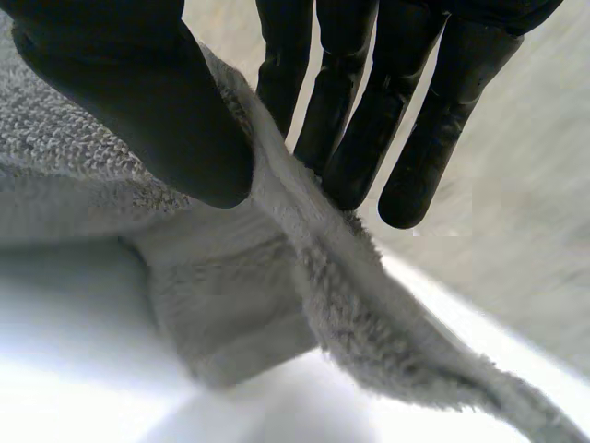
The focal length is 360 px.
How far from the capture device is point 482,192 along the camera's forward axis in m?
0.48

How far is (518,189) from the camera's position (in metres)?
0.46

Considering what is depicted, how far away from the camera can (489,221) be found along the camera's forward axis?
1.574 ft

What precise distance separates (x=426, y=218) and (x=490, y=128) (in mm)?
144

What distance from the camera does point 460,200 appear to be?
0.50m

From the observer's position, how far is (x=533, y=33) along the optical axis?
42.4 cm

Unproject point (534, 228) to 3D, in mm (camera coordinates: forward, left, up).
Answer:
(453, -305, -13)

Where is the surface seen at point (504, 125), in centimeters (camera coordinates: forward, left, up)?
(45.4, -26.9, 11.7)

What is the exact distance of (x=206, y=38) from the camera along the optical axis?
0.71 meters

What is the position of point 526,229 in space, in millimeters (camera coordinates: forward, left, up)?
(457, -298, -14)

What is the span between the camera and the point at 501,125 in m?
0.46

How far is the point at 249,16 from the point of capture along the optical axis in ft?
2.11

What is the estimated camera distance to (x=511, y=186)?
1.510 feet
